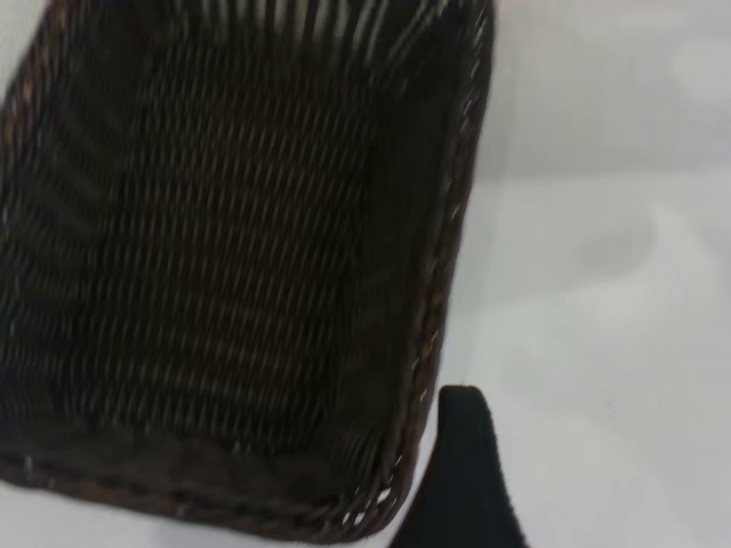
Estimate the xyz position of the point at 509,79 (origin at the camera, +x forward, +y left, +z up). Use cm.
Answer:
(46.0, -9.0, 13.4)

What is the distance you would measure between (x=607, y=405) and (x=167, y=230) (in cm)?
26.1

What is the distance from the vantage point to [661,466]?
386 millimetres

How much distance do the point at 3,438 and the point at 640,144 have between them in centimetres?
39.4

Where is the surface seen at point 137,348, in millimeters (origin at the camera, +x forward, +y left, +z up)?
(357, 119, -33)

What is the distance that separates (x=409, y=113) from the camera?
382 mm

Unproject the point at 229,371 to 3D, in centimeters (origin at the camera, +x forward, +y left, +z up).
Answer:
(36.0, 7.4, -4.6)

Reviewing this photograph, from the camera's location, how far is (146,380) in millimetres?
353

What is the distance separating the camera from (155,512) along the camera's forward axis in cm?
25.3

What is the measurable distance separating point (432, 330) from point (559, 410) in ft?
0.46

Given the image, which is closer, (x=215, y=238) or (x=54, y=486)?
(x=54, y=486)

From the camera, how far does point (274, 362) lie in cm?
36.4

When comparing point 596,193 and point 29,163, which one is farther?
point 596,193

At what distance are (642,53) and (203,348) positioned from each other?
35.1 centimetres

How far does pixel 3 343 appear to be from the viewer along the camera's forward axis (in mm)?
315

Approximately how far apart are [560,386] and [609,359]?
3.5cm

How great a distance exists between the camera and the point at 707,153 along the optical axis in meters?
0.46

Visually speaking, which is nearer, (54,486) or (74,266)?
(54,486)

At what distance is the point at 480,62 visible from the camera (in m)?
0.34

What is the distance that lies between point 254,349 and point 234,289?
0.114ft

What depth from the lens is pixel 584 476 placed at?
0.38 meters
